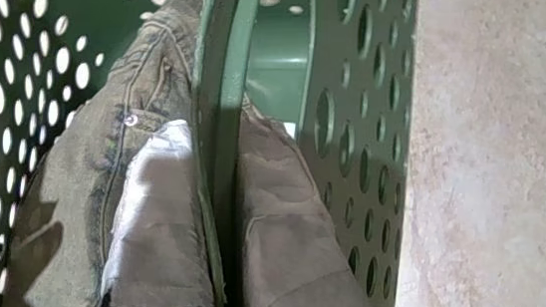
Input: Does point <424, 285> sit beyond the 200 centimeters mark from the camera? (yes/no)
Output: No.
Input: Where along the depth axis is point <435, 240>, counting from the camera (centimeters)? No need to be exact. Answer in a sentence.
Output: Measured from the camera, point <435, 240> is 76 centimeters away.
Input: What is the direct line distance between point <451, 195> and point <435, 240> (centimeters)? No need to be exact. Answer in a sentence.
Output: Going straight from point <451, 195> to point <435, 240> covers 5 centimeters.
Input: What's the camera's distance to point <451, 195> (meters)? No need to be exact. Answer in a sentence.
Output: Looking through the camera, point <451, 195> is about 0.76 meters away.
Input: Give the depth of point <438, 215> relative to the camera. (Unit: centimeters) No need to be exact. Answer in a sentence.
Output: The camera sees point <438, 215> at a depth of 76 centimeters.
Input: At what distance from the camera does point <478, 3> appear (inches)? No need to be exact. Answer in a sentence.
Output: The estimated depth of point <478, 3> from the camera is 32 inches.
